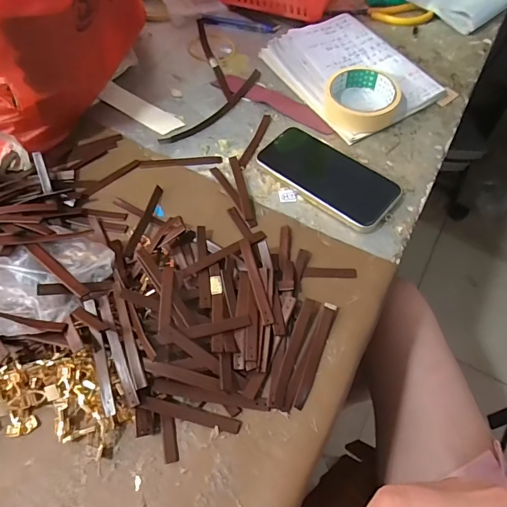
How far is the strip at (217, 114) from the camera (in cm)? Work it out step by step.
Edge pixels: (162, 143), (260, 72)
True size across the line of sight: about 15.7 cm
Apparent size = sqrt((260 - 162)^2 + (143 - 72)^2) = 121 px
Focal length: about 400 px
Distance from the camera = focal length * true size / apparent size = 400 * 15.7 / 121 = 51.9 cm
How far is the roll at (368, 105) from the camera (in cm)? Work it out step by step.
Edge pixels: (324, 99), (402, 99)
True size across the line of sight: about 9.8 cm
Apparent size = 402 - 324 = 78 px
Distance from the camera = focal length * true size / apparent size = 400 * 9.8 / 78 = 50.3 cm
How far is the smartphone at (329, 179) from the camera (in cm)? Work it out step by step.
Edge pixels: (268, 143), (388, 213)
True size across the line of sight: about 15.5 cm
Apparent size = sqrt((388 - 268)^2 + (213 - 143)^2) = 139 px
Distance from the camera = focal length * true size / apparent size = 400 * 15.5 / 139 = 44.6 cm
